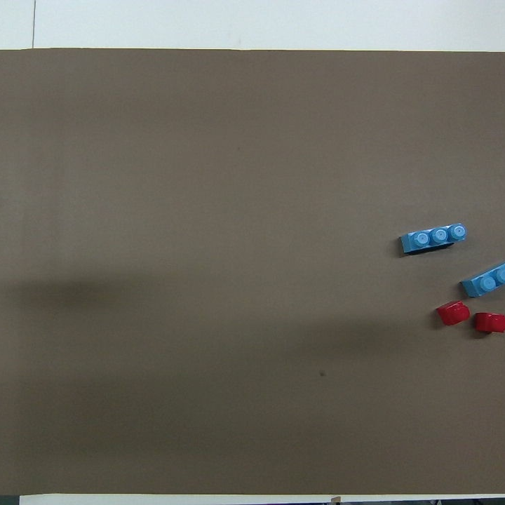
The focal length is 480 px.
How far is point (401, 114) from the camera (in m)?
0.888
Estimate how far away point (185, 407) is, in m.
0.824
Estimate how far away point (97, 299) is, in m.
0.849
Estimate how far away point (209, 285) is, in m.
0.852
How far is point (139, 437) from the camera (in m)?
0.819
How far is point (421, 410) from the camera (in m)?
0.829
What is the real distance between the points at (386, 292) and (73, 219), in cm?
57.6
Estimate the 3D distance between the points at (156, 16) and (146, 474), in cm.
82.9
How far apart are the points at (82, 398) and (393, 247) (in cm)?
60.6
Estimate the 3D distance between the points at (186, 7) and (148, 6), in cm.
7.2
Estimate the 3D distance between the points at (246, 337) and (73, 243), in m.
0.353
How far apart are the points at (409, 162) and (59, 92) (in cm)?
65.7
